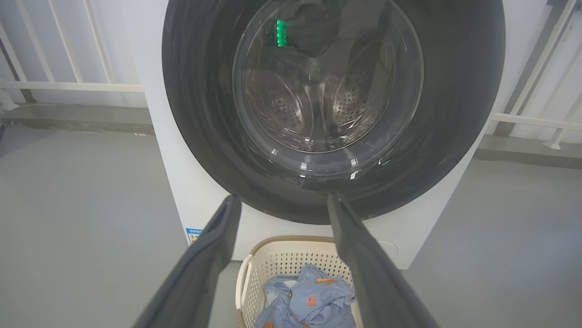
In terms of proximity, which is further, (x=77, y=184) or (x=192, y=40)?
(x=77, y=184)

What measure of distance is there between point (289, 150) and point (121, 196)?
0.681 m

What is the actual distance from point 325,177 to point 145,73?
339mm

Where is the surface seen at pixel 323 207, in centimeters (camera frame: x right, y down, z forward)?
(6.3, 9.1, 41.7)

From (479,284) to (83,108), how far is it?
5.872 ft

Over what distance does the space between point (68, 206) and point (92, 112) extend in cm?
65.3

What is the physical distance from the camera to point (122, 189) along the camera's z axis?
0.794m

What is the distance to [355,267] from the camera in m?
0.074

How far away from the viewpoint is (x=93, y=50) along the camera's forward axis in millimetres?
990

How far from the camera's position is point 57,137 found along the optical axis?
108.4 cm

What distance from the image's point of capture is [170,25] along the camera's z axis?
27.3cm

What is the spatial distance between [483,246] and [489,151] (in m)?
0.785

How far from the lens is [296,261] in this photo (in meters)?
0.533

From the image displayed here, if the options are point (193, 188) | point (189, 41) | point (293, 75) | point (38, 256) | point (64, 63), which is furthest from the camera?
point (64, 63)

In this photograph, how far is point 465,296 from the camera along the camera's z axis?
52.9 cm

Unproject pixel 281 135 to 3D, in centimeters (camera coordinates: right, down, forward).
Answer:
(-1.5, -4.3, 42.6)

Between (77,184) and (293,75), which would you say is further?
(77,184)

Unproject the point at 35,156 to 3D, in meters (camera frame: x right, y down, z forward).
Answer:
(-1.098, -0.008, 0.925)

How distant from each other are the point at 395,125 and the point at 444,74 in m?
0.100

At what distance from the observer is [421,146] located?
1.149 feet

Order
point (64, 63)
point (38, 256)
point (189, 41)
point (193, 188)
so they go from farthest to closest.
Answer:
point (64, 63), point (38, 256), point (193, 188), point (189, 41)

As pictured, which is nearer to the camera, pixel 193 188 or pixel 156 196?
pixel 193 188

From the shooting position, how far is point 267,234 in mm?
516
